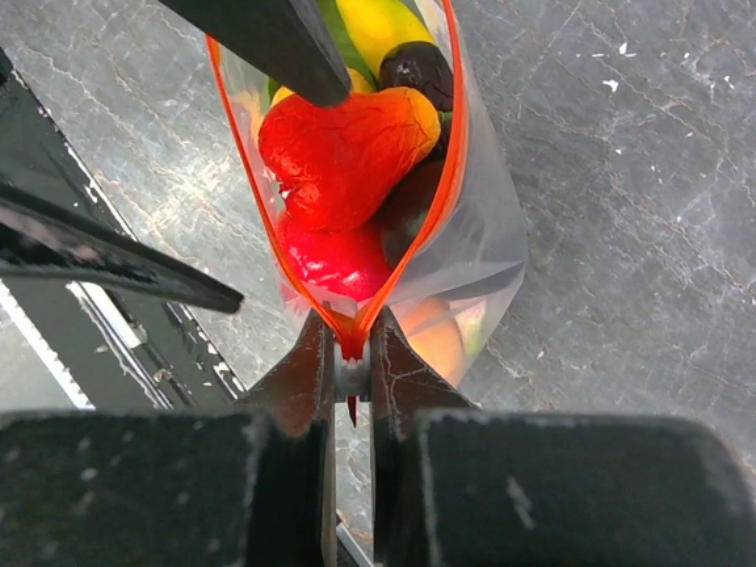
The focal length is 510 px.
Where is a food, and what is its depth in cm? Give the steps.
Pixel: (381, 22)
Endpoints: (348, 33), (399, 2)
Span in pixels = √((399 − 348)² + (33 − 2)²) = 60 px
True span ≈ 2.9 cm
Depth = focal length × true span ÷ span in pixels = 510 × 2.9 ÷ 60 = 24.6 cm
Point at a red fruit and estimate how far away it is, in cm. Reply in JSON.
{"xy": [345, 264], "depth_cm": 21.5}
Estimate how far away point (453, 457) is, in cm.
3.3
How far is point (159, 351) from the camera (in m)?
0.406
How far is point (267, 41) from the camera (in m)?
0.103
